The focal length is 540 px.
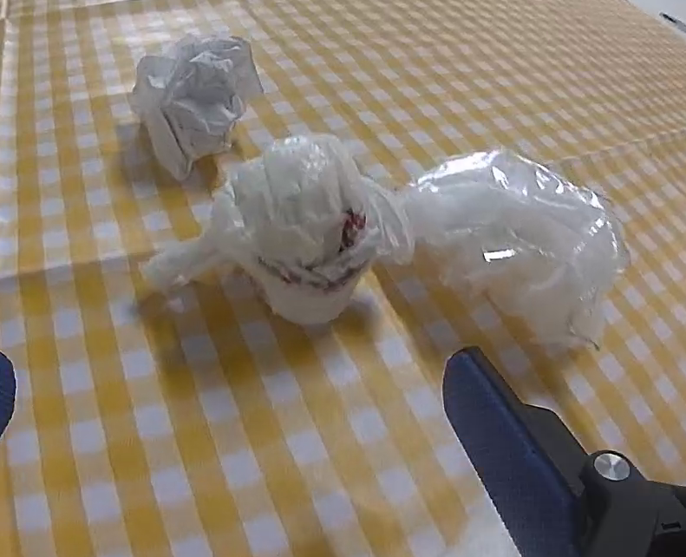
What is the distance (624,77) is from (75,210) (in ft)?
1.506

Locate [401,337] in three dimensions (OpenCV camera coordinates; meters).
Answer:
(0.022, 0.022, 0.197)

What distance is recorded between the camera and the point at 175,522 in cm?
13.8

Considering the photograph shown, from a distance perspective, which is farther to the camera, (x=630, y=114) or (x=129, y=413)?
(x=630, y=114)

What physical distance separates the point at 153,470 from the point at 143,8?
1.149ft

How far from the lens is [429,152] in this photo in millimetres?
278

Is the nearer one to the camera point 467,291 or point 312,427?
point 312,427

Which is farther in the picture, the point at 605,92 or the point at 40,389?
the point at 605,92

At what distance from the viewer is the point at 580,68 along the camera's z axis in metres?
0.405

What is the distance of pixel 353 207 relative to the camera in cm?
15.9

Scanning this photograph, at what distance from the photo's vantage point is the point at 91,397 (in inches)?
6.16

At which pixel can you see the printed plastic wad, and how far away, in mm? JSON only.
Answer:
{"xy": [307, 241], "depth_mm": 157}

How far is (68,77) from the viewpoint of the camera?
273 mm

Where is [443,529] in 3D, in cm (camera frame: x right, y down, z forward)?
(3.4, 7.8, 15.3)

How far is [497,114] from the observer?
0.320 meters

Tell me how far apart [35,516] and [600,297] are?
0.198 m

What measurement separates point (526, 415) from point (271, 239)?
0.092m

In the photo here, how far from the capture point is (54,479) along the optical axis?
5.35 inches
